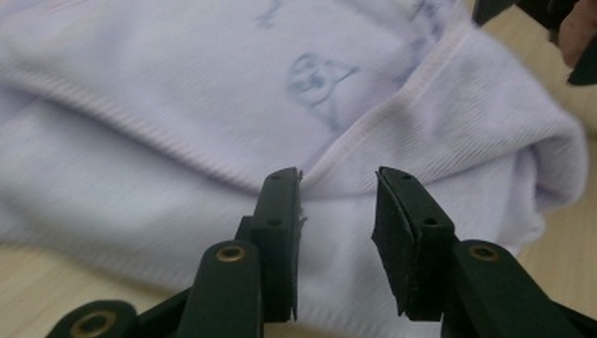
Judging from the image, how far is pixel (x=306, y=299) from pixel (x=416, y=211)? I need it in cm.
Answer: 5.3 centimeters
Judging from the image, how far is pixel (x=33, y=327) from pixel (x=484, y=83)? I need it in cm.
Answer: 19.9 centimeters
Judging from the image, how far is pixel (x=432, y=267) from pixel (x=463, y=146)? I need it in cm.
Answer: 8.4 centimeters
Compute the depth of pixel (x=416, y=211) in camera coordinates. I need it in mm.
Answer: 79 millimeters
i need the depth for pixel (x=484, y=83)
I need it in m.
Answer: 0.162 meters
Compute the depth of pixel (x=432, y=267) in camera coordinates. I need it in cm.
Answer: 7.4 centimeters
